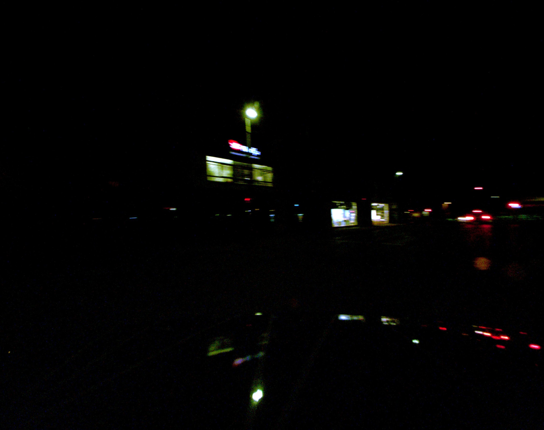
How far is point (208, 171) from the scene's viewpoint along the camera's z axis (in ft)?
45.9

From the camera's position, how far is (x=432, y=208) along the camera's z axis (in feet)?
178

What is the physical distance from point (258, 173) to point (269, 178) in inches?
47.7

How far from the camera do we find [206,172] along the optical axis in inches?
542

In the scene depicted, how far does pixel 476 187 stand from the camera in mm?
34841

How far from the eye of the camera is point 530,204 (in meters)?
39.9

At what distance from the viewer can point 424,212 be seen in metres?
56.3

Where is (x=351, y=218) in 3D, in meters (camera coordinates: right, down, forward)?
(11.58, 0.24, 28.07)

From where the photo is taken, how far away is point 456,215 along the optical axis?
72437 millimetres

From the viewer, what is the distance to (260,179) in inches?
671

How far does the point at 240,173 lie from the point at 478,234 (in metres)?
18.4

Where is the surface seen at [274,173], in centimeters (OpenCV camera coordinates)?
(10, -399, 1774)

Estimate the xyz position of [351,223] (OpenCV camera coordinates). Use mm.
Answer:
(11312, 853, 27426)

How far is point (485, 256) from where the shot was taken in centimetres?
705
